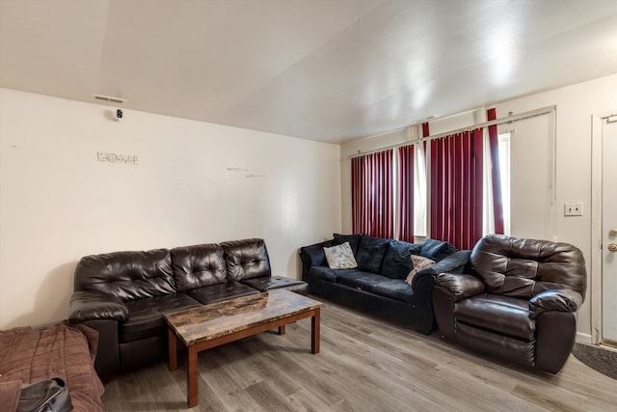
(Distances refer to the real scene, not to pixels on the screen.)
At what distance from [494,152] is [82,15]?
377 cm

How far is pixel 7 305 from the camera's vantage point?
8.46 feet

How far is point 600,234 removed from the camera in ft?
8.66

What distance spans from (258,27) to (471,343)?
298cm

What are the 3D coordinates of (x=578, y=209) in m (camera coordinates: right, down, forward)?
(2.57, 0.04, 2.72)

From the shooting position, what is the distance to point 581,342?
2742mm

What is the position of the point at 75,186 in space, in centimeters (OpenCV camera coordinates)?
(-235, -20, 290)

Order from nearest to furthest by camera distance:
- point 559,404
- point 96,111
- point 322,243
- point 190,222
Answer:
point 559,404
point 96,111
point 190,222
point 322,243

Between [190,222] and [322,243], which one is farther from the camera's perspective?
[322,243]

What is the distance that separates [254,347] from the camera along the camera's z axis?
2.75m

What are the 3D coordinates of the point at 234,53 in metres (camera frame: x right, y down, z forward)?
(-0.53, -1.10, 2.07)

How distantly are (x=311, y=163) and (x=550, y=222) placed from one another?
323 centimetres

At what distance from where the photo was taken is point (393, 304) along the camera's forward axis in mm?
3189

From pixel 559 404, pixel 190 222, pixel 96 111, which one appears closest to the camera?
pixel 559 404

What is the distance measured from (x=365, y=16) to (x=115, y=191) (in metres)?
2.98

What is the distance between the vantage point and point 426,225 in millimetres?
4008

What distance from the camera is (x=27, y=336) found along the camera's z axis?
6.78 ft

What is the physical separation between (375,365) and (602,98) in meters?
3.14

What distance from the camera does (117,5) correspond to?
155 centimetres

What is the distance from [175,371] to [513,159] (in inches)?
153

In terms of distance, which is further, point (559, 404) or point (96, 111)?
point (96, 111)

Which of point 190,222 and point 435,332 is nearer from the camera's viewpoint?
point 435,332

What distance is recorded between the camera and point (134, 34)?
1.82 meters
